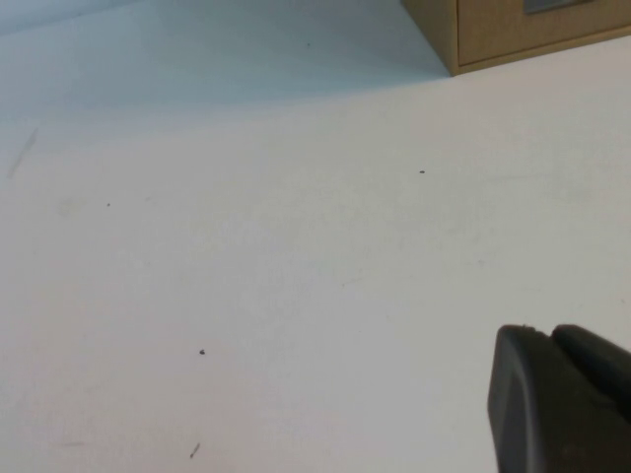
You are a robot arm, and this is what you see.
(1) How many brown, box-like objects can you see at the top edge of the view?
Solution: One
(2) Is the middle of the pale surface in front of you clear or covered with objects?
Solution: It is clear of objects, with only a few small dark specks and marks.
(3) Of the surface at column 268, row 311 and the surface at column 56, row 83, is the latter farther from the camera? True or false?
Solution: True
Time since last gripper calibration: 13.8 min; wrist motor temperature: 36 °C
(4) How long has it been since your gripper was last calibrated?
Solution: 13.8 min
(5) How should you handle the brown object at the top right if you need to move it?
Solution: Grip its sides gently, without crushing it
